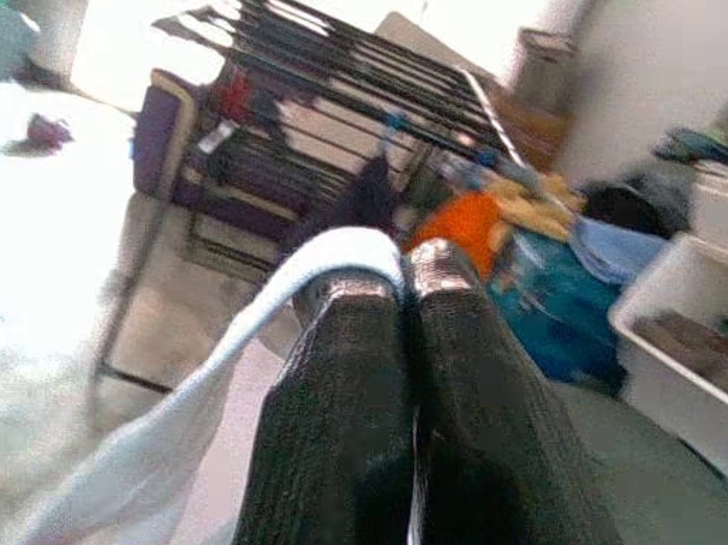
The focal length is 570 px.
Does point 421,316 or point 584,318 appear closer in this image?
point 421,316

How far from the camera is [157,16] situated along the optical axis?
26.55 inches

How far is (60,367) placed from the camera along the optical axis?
1.191 meters

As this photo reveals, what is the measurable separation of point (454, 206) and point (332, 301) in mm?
750

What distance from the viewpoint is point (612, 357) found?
3.187 ft

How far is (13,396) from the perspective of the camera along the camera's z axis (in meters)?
1.082

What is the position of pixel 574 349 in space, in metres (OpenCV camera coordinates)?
(0.349, 0.127, 0.971)

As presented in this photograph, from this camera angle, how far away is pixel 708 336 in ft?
2.915

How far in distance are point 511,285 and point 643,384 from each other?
258 mm

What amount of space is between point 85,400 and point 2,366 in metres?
0.180

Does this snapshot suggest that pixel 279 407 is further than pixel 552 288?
No

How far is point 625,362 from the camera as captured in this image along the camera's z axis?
94.7 centimetres

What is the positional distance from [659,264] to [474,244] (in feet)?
1.068

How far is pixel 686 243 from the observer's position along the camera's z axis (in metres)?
0.921

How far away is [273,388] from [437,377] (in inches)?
0.75

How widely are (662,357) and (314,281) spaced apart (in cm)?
89.4

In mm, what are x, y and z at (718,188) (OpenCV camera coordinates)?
(543, -130, 885)

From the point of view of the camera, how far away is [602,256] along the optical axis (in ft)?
3.276

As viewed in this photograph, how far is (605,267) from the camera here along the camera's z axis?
0.976 meters

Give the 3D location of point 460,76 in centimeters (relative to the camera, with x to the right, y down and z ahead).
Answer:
(21.4, -43.7, 126.1)

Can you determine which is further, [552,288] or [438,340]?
[552,288]
